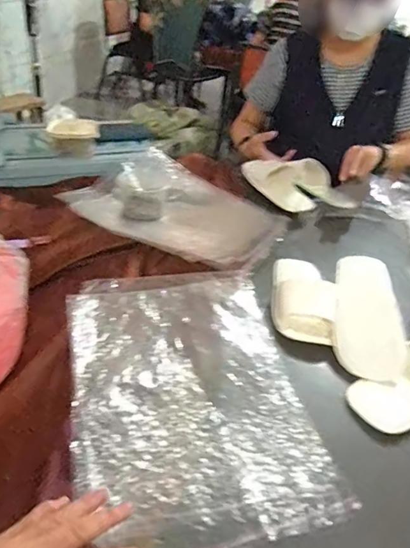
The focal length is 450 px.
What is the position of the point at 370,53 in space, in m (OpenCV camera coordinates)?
(0.400, -0.530, 1.063)

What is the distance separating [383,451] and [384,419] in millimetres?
47

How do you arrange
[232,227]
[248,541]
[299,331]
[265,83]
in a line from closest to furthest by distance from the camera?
[248,541]
[299,331]
[232,227]
[265,83]

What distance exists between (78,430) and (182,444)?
0.405ft

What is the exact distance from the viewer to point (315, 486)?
543 mm

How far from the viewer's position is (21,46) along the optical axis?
7.472 feet

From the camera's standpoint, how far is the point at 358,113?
45.30 inches

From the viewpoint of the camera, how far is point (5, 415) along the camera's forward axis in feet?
1.85

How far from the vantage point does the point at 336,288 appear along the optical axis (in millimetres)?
761

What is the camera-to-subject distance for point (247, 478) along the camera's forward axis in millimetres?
544

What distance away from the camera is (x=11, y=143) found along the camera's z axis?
104.0 cm

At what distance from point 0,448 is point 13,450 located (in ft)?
0.05

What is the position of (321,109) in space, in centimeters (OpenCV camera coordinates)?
(30.7, -43.4, 117.2)

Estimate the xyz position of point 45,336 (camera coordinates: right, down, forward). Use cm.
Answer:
(-23.5, 9.2, 67.4)

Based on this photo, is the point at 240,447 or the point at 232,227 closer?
the point at 240,447

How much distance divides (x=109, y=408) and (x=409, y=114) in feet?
3.39

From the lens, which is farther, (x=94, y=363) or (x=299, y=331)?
(x=299, y=331)

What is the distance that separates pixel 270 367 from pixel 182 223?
1.273 feet

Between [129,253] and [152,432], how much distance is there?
362mm

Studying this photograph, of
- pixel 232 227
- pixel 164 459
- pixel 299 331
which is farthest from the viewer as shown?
pixel 232 227

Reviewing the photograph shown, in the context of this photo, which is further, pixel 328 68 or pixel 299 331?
pixel 328 68

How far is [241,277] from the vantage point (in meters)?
0.77

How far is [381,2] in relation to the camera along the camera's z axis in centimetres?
95.8
